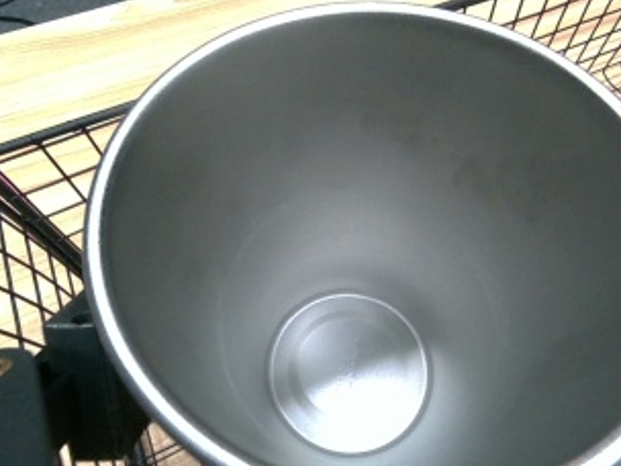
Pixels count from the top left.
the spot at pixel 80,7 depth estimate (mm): 1307
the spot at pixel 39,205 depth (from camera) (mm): 203
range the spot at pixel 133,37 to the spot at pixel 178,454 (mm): 225
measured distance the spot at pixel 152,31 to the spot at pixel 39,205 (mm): 124
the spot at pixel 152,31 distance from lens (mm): 261
